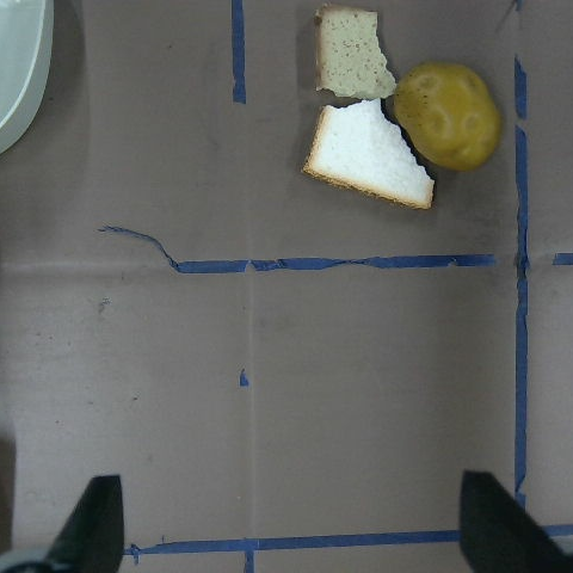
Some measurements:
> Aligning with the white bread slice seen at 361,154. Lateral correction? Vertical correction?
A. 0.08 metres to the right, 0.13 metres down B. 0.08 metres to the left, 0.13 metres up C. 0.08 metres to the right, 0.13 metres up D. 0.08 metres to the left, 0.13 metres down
C
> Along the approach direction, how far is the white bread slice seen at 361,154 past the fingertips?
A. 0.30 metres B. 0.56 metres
A
